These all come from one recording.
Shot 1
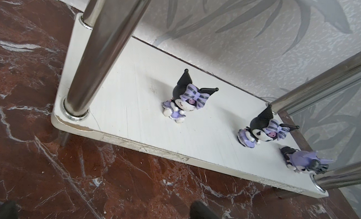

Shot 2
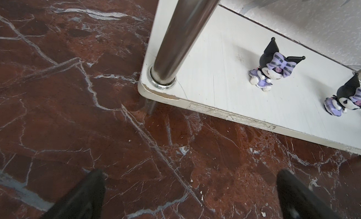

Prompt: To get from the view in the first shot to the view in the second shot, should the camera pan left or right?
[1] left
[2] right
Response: [1]

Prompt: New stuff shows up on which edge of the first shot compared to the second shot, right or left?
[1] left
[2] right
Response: [2]

